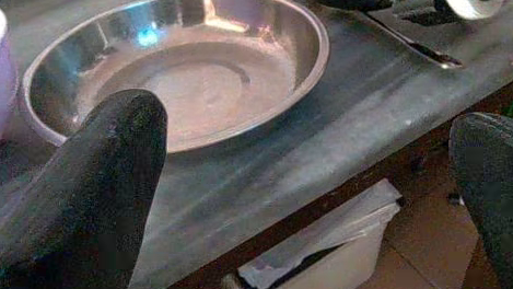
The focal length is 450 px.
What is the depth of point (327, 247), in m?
0.712
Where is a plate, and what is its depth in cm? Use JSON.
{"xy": [179, 60], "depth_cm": 26.9}
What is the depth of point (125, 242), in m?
0.078
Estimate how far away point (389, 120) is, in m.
0.219
